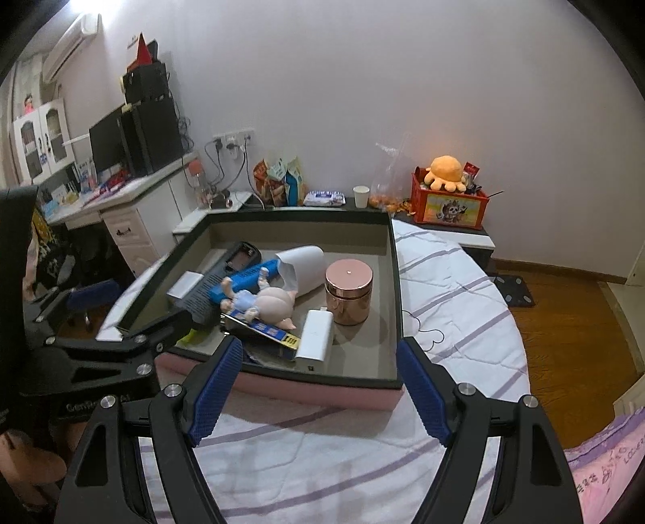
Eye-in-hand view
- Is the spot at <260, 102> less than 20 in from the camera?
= no
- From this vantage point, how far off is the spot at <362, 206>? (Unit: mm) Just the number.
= 1129
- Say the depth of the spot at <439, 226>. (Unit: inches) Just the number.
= 38.4
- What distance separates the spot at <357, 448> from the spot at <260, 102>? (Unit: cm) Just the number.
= 129.5
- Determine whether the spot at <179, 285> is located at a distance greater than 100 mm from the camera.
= yes
